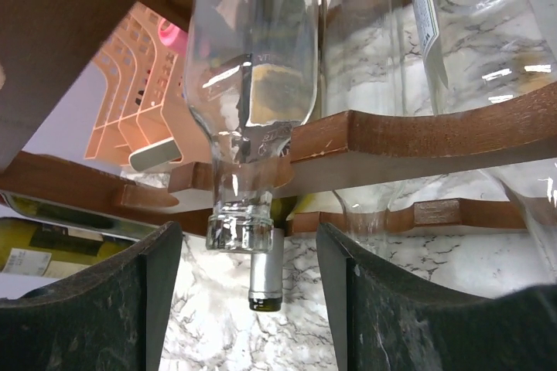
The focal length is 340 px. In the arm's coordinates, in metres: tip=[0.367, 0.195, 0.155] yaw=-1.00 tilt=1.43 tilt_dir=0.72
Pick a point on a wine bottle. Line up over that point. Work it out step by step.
Wine bottle: pixel (19, 246)
Spot straight below the gripper: (249, 230)
Error right in the image ≈ -0.415 m
Error up in the image ≈ 0.081 m, ignoring height (the point only appears below the landing spot because of the viewpoint)
Image right, in the arm's axes = (cos(yaw), sin(yaw)) = (cos(-1.00), sin(-1.00)) = (0.540, -0.841)
Image up, in the arm's axes = (-sin(yaw), cos(yaw)) = (0.841, 0.540)
Move = error right × image right + error up × image up = -0.415 × (0.540, -0.841) + 0.081 × (0.841, 0.540) = (-0.156, 0.393) m
Target = tip + move = (0.367, 0.195) + (-0.156, 0.393) = (0.211, 0.588) m
Distance to move = √((-0.156)² + 0.393²) = 0.423 m
Already lined up (within 0.02 m)? 0.423 ≥ 0.02, so no
